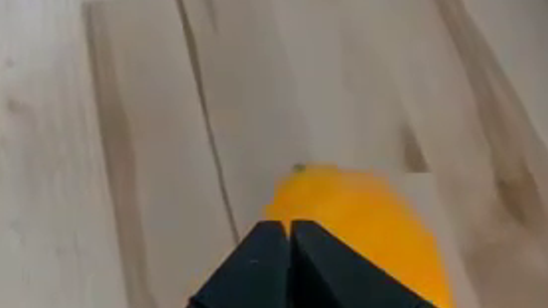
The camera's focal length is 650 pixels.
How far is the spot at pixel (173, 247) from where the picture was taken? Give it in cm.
Depth: 24.9 cm.
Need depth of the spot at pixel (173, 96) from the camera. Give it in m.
Close to 0.276 m.
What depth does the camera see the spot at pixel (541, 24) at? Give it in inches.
About 12.4 in.
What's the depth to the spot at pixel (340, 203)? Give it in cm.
It's roughly 21.8 cm from the lens.
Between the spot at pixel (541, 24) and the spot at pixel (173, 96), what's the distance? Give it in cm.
The distance is about 17.8 cm.
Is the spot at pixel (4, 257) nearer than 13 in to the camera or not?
Yep.
